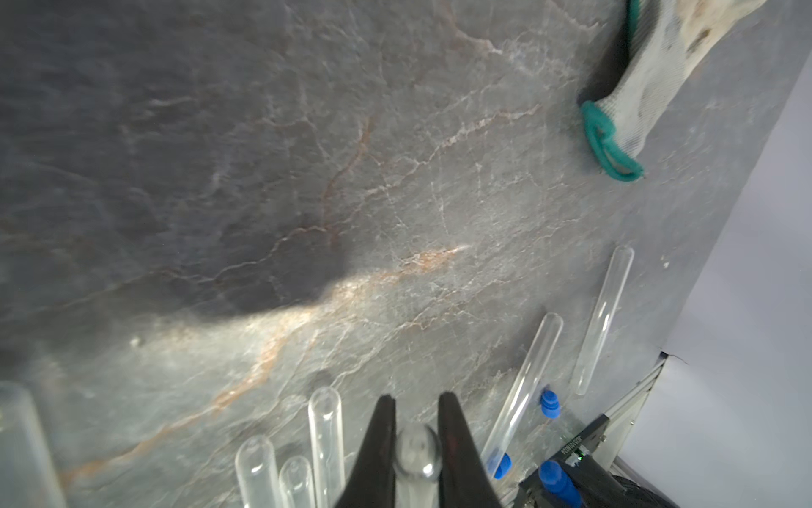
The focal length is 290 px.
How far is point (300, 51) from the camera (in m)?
0.080
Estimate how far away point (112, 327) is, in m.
0.080
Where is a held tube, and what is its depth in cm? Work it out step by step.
Position in the image: (417, 454)
Edge pixels: (394, 465), (441, 465)
Apparent span = 441 − 394 = 47 px
Real span ≈ 1.1 cm
Depth = focal length × real span ÷ apparent span = 290 × 1.1 ÷ 47 = 6.8 cm
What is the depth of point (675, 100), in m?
0.200
